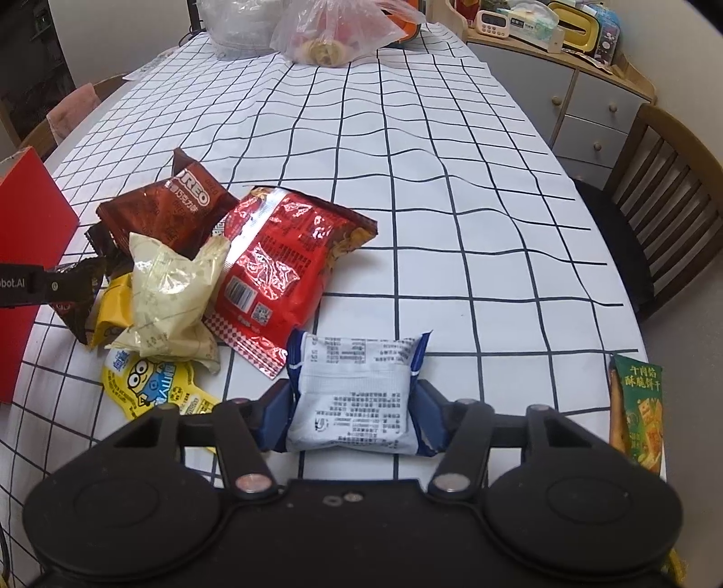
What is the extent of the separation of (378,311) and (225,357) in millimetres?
94

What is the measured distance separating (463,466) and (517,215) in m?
0.235

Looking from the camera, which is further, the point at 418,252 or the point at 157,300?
the point at 418,252

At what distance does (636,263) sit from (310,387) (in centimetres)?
89.4

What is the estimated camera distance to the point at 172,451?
6.5cm

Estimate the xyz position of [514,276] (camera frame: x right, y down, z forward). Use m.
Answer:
(0.107, -0.021, 0.208)

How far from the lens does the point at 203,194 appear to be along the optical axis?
19.0cm

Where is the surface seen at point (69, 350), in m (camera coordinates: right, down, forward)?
(-0.216, 0.033, 0.185)

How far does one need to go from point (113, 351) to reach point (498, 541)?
22.0 cm

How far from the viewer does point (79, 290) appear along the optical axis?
0.170 metres

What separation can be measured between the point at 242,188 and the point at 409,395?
222 mm

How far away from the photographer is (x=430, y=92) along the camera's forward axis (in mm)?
362

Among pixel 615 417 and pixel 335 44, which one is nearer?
pixel 615 417

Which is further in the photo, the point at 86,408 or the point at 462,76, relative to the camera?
the point at 462,76

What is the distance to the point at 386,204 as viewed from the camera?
24.5 centimetres

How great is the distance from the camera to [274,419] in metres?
0.106

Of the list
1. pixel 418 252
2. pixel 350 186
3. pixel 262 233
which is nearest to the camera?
pixel 262 233

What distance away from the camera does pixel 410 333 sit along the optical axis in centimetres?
19.0

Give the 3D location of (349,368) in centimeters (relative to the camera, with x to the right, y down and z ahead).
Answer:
(-0.2, 2.6, 14.3)

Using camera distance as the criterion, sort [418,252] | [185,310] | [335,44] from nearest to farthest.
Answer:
[185,310] → [418,252] → [335,44]

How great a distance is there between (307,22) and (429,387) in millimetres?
537

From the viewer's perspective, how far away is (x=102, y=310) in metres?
0.177

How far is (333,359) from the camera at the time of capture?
145 millimetres
